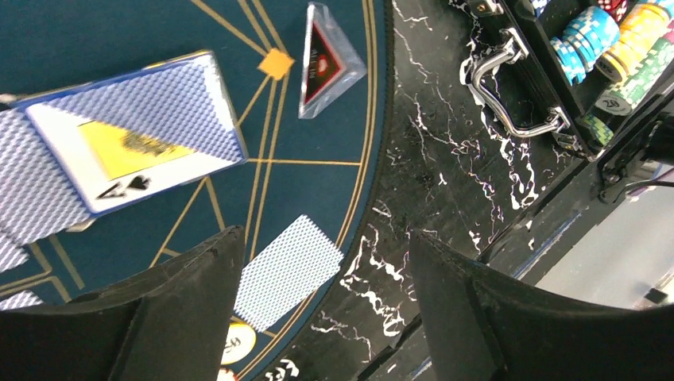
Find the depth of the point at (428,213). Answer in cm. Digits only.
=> 33.6
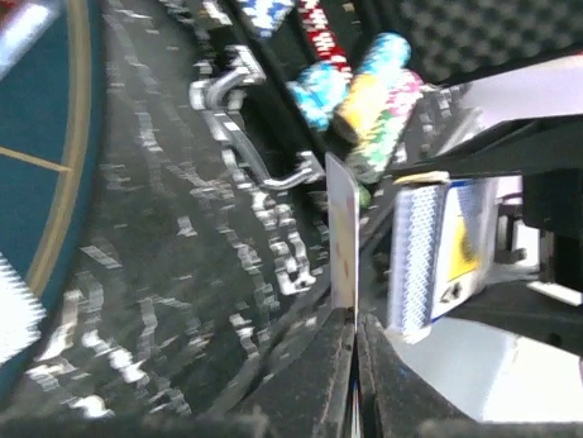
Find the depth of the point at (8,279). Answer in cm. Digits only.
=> 31.0
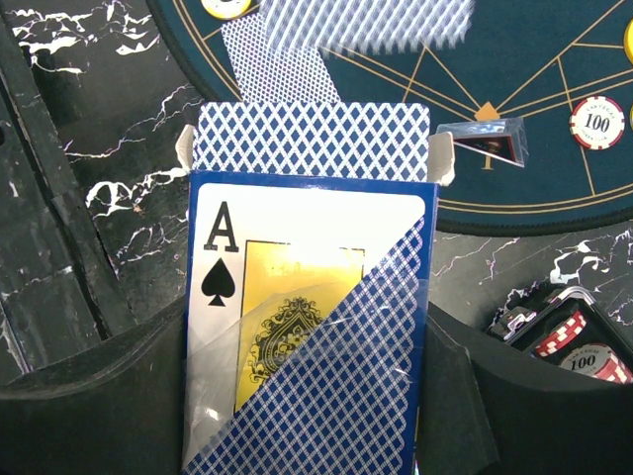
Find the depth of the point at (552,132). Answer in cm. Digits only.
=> 32.8
